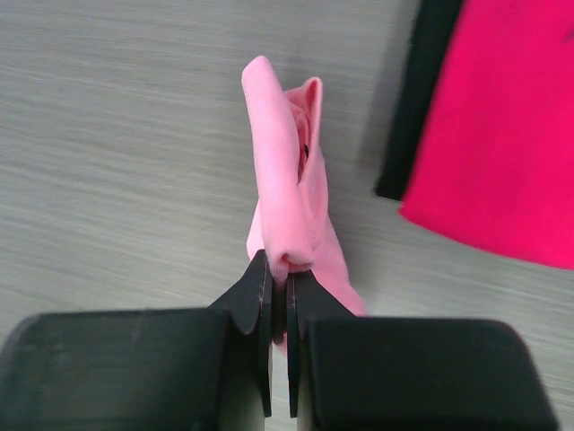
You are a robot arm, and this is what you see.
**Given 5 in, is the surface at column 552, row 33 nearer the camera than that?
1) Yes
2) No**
2)

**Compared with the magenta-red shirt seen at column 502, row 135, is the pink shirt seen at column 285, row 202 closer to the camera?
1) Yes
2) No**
1)

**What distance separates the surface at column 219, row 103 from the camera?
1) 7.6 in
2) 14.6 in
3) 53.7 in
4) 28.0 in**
2)

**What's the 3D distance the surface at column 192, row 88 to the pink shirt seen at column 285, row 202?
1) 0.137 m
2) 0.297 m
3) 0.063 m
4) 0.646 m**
2)

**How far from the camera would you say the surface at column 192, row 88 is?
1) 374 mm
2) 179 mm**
1)

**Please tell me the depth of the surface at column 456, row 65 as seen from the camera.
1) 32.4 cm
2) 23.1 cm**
2)

